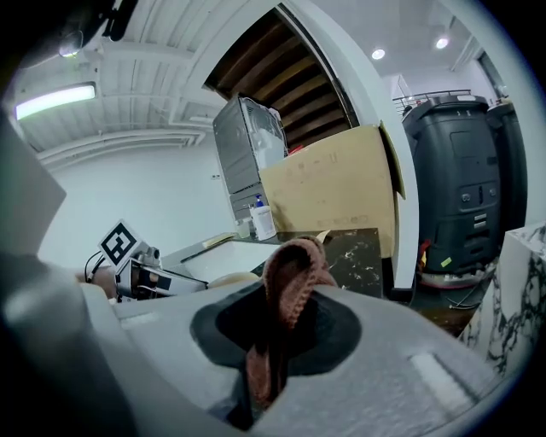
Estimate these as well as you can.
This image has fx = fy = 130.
Question: Could you estimate how far the spot at (240, 142) is from the camera (mm)? Reply in plain English.
Answer: In this image, the depth of the spot at (240, 142) is roughly 987 mm.

Question: Which sits closer to the camera, the spot at (226, 104) or the spot at (328, 241), in this frame? Reply in plain English.
Answer: Looking at the spot at (226, 104) and the spot at (328, 241), what sits nearer the lens is the spot at (328, 241).

Question: Could you figure out which of the spot at (304, 153) and the spot at (198, 134) is farther away? Reply in plain English.
Answer: Between the spot at (304, 153) and the spot at (198, 134), the more distant from the lens is the spot at (198, 134).

Question: How far into the scene is the spot at (376, 136), counting from the camera (mm)? Reply in plain English.
Answer: The camera's distance to the spot at (376, 136) comes out to 301 mm.

Question: Is it more than 4000 mm from the camera to the spot at (294, 119)?
Answer: no

Question: How long would a straight line from the spot at (240, 142) to the spot at (376, 136) be (mm)? Reply in plain English.
Answer: The actual distance between the spot at (240, 142) and the spot at (376, 136) is close to 988 mm.

